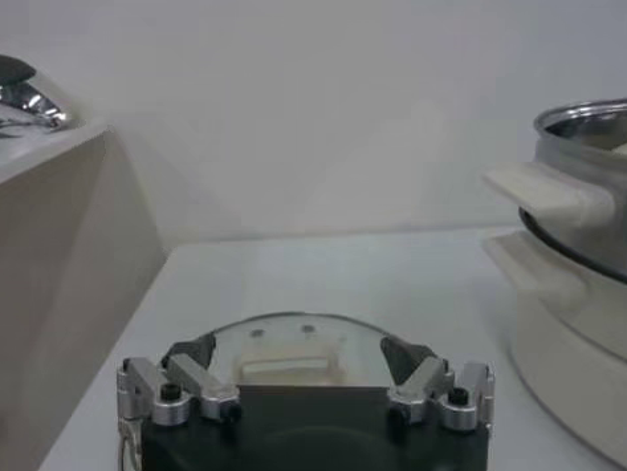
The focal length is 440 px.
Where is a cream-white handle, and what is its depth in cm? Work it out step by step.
Position in the image: (562, 199)
Endpoints: (489, 172), (609, 218)
Size in pixels = sqrt((609 - 489)**2 + (218 - 172)**2) = 129 px
Real size ~ 8.2 cm
Distance from the camera = focal length * real size / size in pixels = 440 * 8.2 / 129 = 28.0 cm
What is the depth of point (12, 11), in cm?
58.7
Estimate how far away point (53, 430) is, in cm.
92.0
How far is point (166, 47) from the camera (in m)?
0.596
